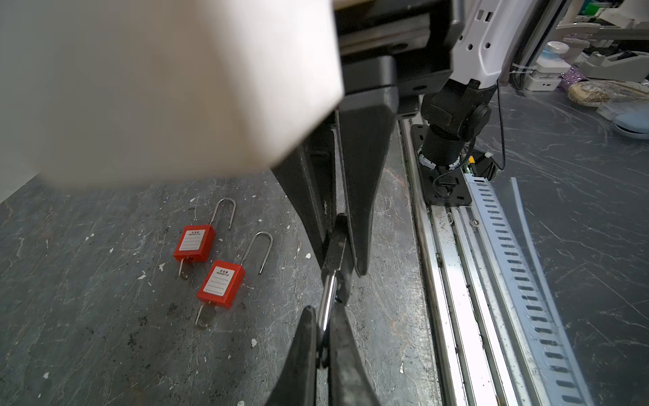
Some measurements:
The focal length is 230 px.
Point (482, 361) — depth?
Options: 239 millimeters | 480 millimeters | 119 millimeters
239 millimeters

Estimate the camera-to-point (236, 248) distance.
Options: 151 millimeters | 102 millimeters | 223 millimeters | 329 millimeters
329 millimeters

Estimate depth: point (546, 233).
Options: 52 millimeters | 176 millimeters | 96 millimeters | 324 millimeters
324 millimeters

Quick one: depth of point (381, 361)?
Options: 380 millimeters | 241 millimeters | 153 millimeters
241 millimeters

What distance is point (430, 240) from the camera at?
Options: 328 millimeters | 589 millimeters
328 millimeters

